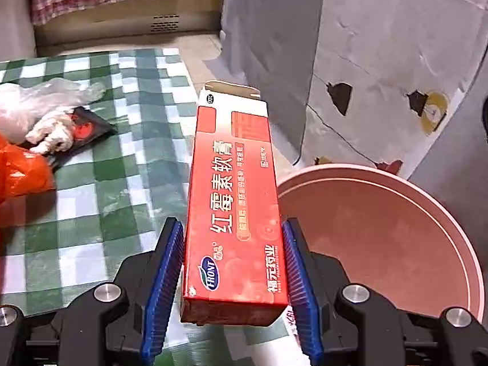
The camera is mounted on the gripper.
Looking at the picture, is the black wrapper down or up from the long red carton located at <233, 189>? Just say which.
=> Up
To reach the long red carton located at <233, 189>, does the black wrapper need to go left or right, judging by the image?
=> Right
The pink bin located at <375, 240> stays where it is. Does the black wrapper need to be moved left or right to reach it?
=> Right
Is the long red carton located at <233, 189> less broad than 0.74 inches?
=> Nope
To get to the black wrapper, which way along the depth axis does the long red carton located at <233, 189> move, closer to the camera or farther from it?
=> Farther
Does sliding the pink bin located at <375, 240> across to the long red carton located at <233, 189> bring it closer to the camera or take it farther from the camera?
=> Closer
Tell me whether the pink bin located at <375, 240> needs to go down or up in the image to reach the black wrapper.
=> Up
